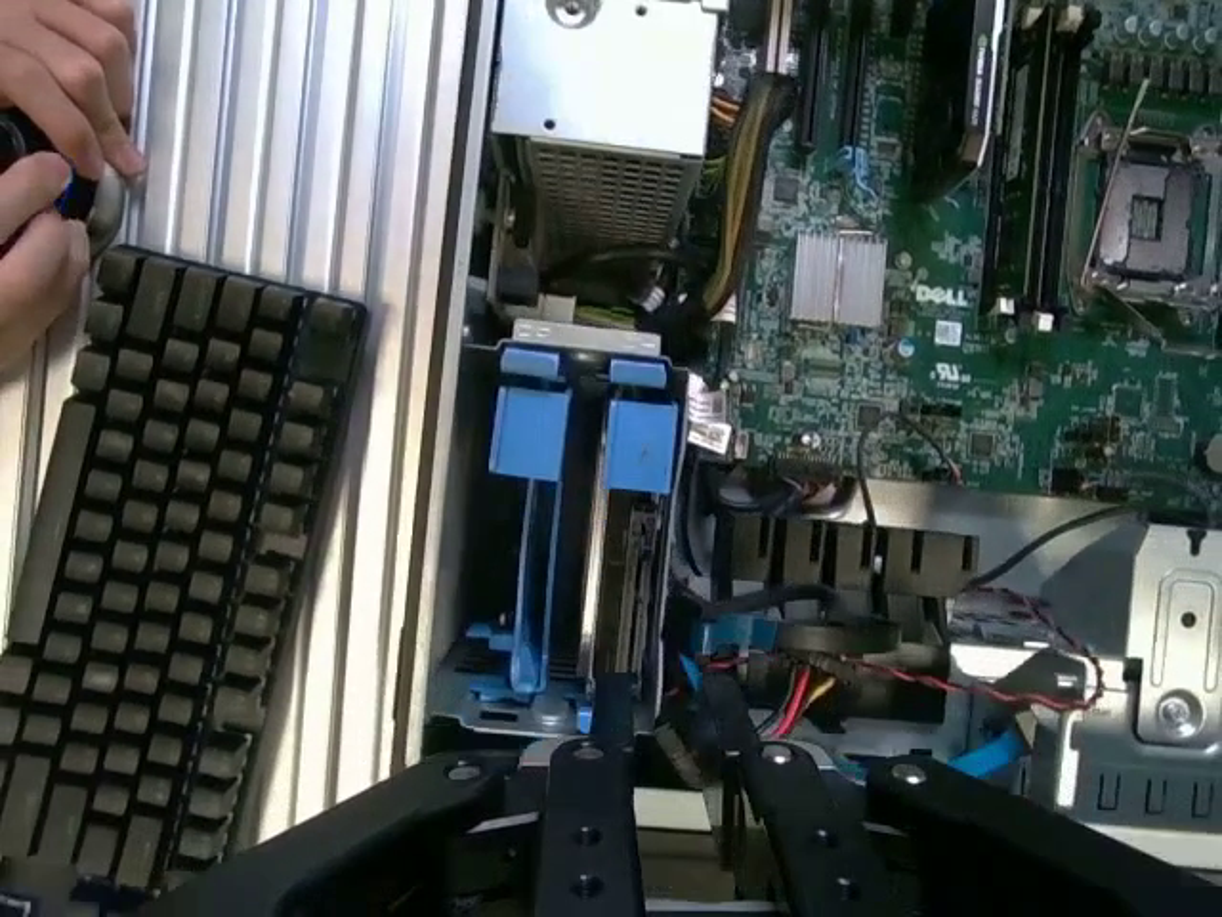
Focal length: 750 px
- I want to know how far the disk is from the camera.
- Maybe 234 millimetres.
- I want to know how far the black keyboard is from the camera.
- Maybe 349 millimetres.
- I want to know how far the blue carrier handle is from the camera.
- Maybe 228 millimetres.
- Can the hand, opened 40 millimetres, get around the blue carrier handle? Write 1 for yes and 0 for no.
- 1
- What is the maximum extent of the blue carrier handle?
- I make the blue carrier handle about 39 millimetres.
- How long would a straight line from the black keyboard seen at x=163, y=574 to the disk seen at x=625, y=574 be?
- 244 millimetres
